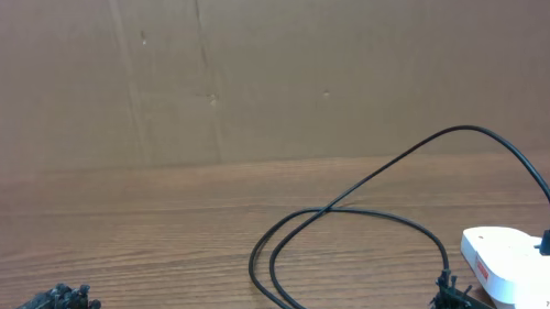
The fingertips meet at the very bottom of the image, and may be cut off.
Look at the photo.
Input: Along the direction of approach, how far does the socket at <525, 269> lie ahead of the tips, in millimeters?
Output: 143
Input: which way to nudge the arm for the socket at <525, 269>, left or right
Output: right
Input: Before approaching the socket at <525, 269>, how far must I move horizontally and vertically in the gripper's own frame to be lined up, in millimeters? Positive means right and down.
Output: 197, 106
